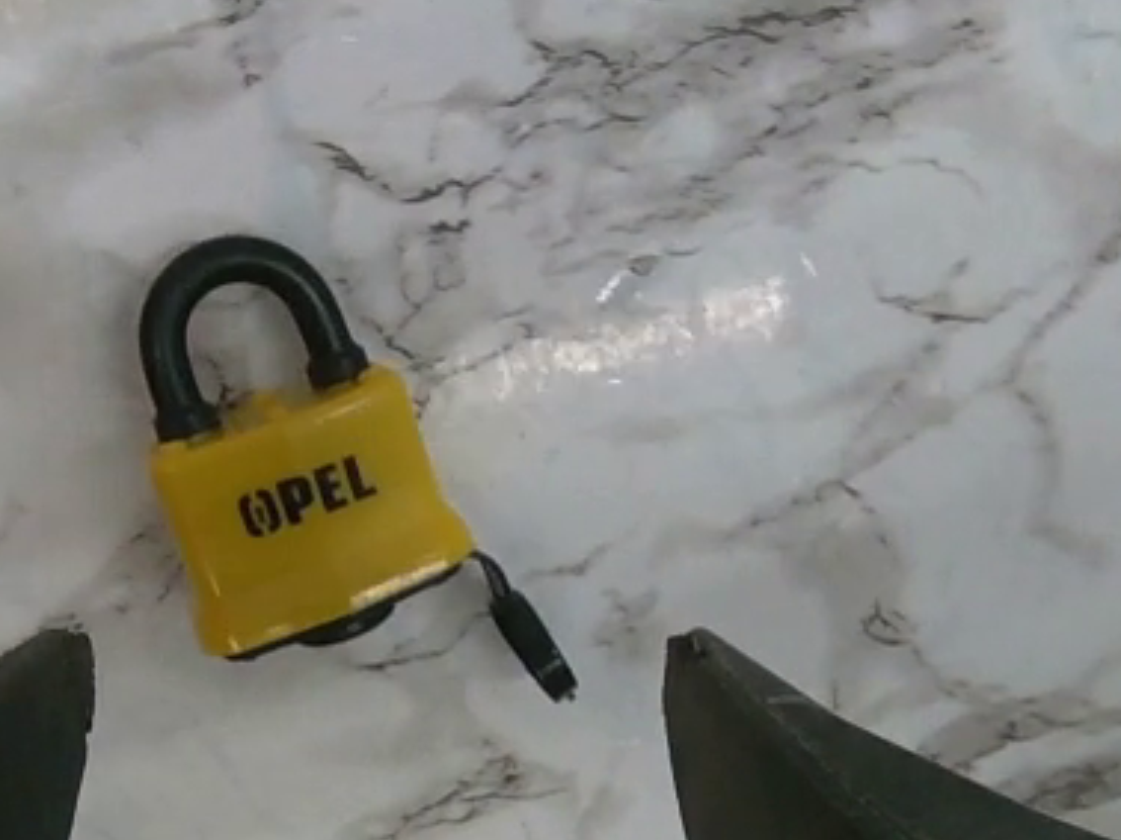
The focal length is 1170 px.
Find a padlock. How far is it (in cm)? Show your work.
Pixel: (309, 512)
Endpoints: (190, 582), (423, 446)
Size in pixels = sqrt((423 - 190)**2 + (582 - 446)**2) = 270 px
True size ~ 4.4 cm
Depth = focal length * true size / size in pixels = 1170 * 4.4 / 270 = 19.1 cm
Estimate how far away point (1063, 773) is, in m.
0.281
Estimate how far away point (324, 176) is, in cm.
19.5
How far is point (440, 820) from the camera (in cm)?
24.6
